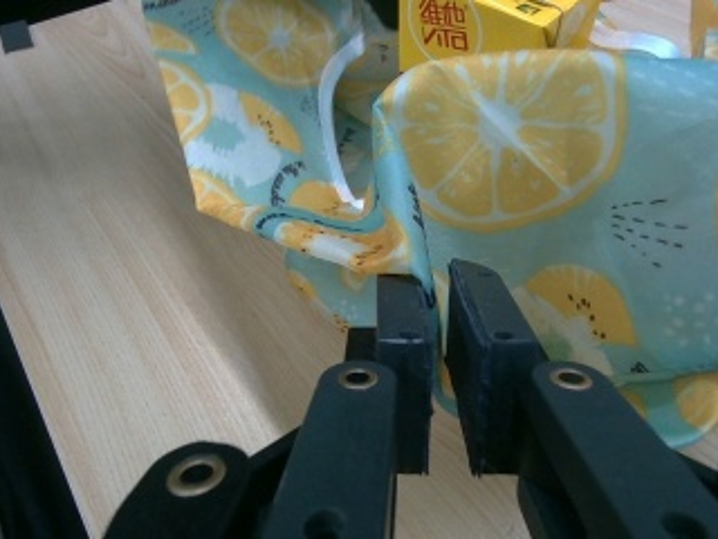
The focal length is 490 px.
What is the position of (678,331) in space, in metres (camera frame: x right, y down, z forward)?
(0.089, 0.017, 0.129)

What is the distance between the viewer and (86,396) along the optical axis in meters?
0.201

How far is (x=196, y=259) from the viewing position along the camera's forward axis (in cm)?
24.3

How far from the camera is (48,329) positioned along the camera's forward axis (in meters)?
0.224

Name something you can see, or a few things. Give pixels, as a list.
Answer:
- fabric [546, 189]

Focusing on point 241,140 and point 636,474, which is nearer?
point 636,474

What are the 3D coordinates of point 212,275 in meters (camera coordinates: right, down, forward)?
(-0.069, 0.003, 0.236)

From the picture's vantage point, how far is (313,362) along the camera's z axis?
20.2cm

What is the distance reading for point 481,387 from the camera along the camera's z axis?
0.253ft

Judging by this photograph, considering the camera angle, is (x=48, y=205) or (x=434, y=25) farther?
(x=48, y=205)

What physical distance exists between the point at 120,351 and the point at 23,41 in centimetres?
33.0

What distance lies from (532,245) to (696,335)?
0.171 ft

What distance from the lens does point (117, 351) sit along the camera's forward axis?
21.3cm

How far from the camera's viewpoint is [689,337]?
128mm

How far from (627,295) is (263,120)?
14.1 centimetres

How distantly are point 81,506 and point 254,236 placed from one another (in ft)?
0.430

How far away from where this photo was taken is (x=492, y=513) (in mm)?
161

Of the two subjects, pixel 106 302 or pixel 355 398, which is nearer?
pixel 355 398
